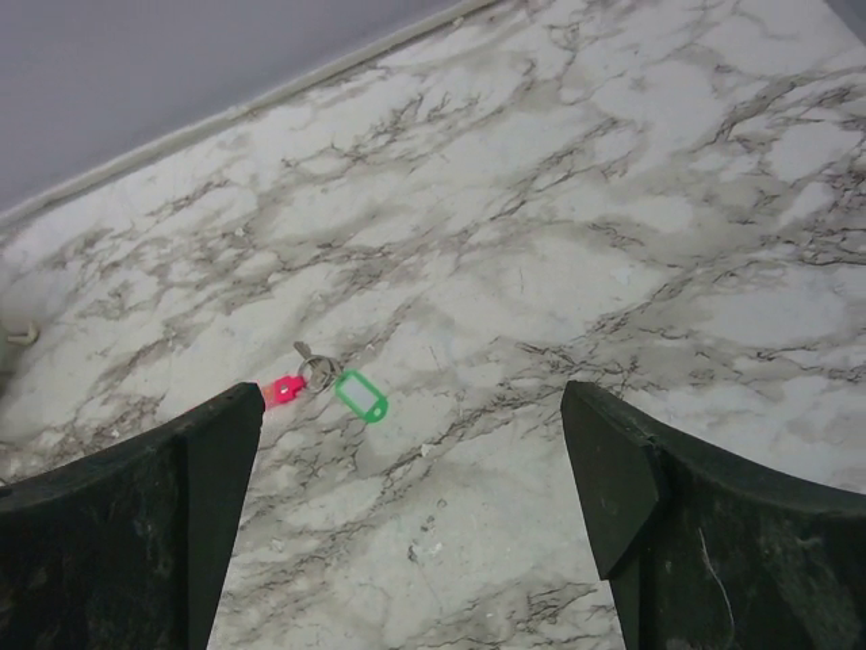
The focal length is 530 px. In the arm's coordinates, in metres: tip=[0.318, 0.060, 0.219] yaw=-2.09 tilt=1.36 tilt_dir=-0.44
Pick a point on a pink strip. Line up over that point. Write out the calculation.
Pink strip: pixel (283, 393)
Spot straight below the gripper: (535, 498)
Error right in the picture ≈ -0.184 m
Error up in the picture ≈ 0.087 m
Picture right, in the arm's axes = (cos(yaw), sin(yaw)) = (cos(-2.09), sin(-2.09)) = (-0.496, -0.868)
Picture up, in the arm's axes = (-sin(yaw), cos(yaw)) = (0.868, -0.496)
Move = error right × picture right + error up × picture up = -0.184 × (-0.496, -0.868) + 0.087 × (0.868, -0.496) = (0.167, 0.117) m
Goal = tip + move = (0.318, 0.060) + (0.167, 0.117) = (0.485, 0.177) m
Length of the move = √(0.167² + 0.117²) = 0.204 m
Lined up before moving (within 0.02 m)? 0.204 ≥ 0.02, so no
